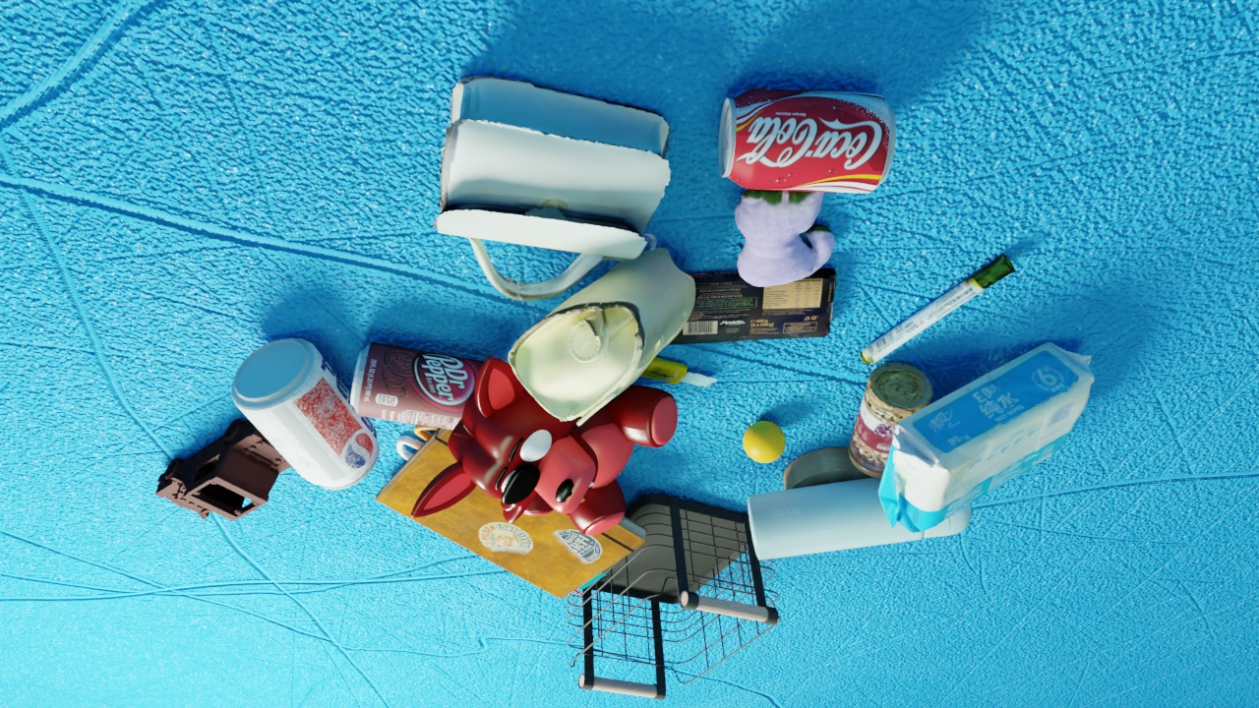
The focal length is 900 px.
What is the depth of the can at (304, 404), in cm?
79.0
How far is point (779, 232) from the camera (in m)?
0.65
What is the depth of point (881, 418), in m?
0.80
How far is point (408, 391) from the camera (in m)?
0.74
